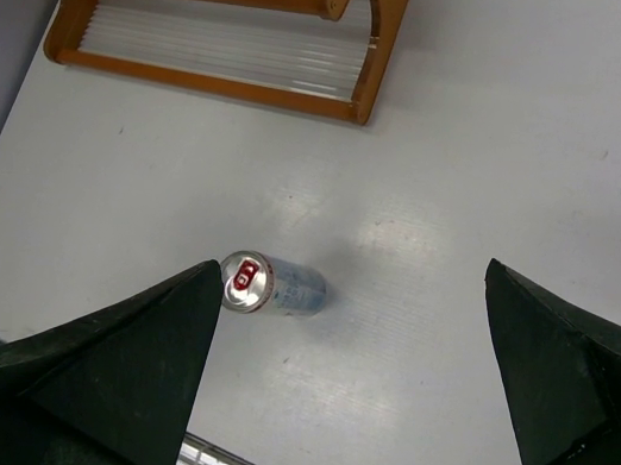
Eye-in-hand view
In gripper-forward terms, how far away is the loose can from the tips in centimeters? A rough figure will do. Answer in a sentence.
Only counting the approach direction, the loose can is forward of the fingertip plane by 12 cm.
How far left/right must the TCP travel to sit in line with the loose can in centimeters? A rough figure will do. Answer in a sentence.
Centering the tool tip on the loose can calls for a sideways translation of 7 cm to the left.
